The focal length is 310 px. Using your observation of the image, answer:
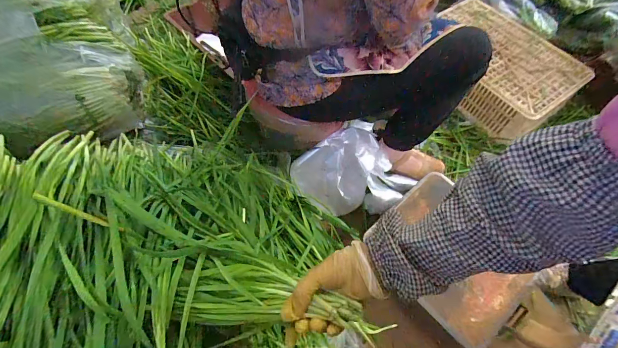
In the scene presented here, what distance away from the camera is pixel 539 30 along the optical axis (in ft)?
4.525

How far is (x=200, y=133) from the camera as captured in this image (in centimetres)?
95.5

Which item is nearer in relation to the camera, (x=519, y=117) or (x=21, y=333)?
(x=21, y=333)

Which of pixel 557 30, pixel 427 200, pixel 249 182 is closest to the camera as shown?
pixel 249 182

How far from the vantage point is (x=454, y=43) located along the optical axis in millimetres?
654

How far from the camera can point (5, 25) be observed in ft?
1.981

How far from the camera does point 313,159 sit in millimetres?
872

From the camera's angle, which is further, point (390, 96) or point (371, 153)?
point (371, 153)

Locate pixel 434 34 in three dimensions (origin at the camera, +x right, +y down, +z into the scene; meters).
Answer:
(0.263, -0.291, 0.656)

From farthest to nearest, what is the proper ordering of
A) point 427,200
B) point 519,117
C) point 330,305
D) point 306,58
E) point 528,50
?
1. point 528,50
2. point 519,117
3. point 427,200
4. point 306,58
5. point 330,305

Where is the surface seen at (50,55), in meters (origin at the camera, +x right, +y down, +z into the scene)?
(-0.504, -0.231, 0.612)

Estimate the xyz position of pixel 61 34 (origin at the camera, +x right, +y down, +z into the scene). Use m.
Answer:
(-0.504, -0.284, 0.640)

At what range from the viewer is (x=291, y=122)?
0.828 m

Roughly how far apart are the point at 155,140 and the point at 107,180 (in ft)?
1.111

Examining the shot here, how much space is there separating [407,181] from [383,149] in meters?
0.115

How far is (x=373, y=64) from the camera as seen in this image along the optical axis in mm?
618

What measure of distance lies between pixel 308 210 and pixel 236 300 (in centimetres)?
36.1

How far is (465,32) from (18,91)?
888mm

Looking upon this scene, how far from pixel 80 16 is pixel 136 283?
2.080ft

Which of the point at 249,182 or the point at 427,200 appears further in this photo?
the point at 427,200

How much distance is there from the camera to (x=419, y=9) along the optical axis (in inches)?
19.53

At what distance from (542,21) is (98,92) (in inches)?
67.88

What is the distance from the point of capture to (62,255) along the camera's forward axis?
0.440 metres
